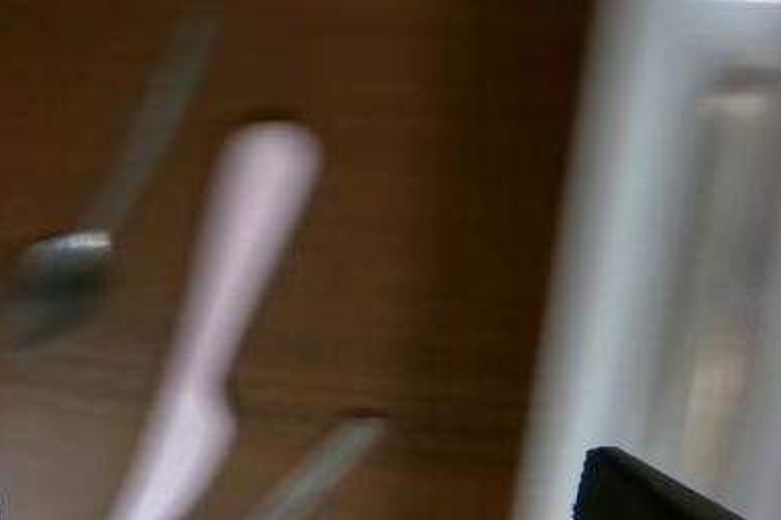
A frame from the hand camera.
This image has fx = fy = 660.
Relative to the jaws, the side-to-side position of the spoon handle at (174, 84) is 3.9 centimetres to the left.
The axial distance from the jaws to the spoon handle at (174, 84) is 15.4 centimetres.
